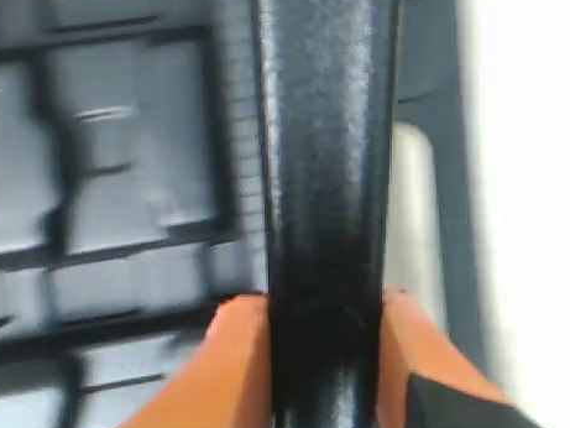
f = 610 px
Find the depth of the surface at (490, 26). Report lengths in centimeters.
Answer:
Depth: 19.5 cm.
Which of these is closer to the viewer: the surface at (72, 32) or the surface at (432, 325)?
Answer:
The surface at (432, 325), I think.
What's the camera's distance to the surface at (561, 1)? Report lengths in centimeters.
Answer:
It's about 19.4 cm away.
